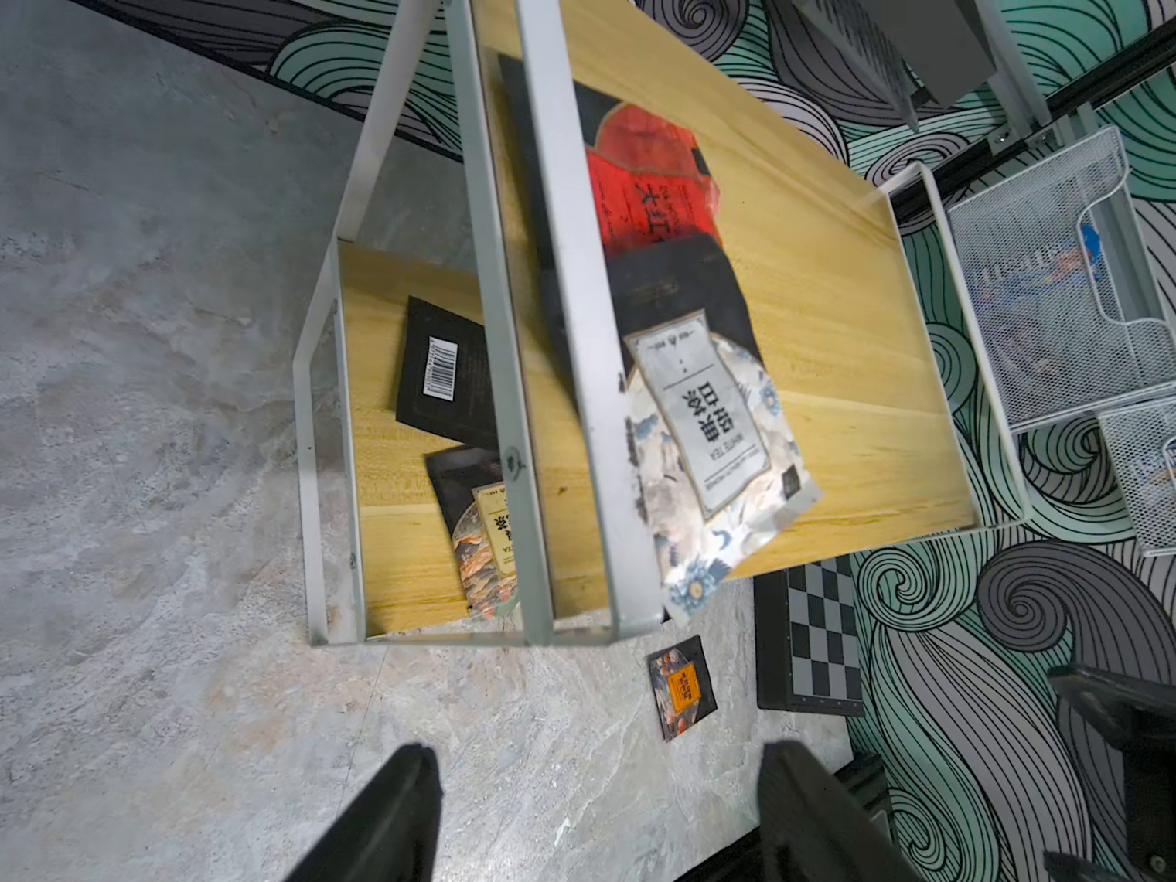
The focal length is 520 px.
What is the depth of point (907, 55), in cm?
36.3
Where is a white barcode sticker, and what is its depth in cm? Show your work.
Location: (442, 349)
Edge pixels: (437, 397), (443, 340)
Span in pixels = √((443 - 437)² + (397 - 340)²) = 57 px
Actual span ≈ 3.3 cm
Distance from the camera = focal length · actual span / span in pixels = 520 · 3.3 / 57 = 30.1 cm
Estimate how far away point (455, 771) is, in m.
0.409
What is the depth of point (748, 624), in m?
0.661
